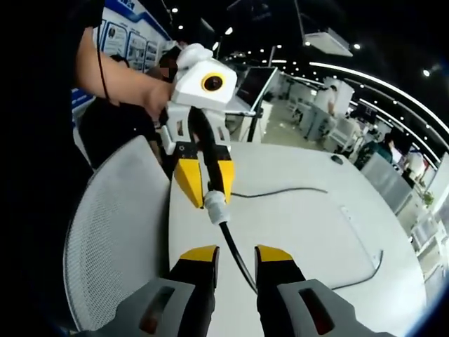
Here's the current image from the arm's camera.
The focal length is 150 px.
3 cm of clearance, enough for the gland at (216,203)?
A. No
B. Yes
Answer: B
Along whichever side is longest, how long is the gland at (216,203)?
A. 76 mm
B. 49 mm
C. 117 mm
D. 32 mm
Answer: D
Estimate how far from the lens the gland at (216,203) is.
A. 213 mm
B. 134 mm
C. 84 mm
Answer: B
